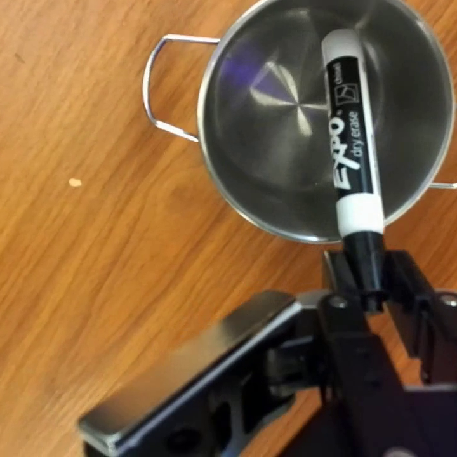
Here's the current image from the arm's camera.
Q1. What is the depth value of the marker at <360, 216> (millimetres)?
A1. Its depth is about 161 mm.

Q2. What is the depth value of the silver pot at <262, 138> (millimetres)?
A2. Its depth is about 236 mm.

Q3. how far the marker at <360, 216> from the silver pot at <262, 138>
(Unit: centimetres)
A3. I get 9.4 cm.

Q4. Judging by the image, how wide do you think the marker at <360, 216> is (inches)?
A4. Roughly 0.6 in.

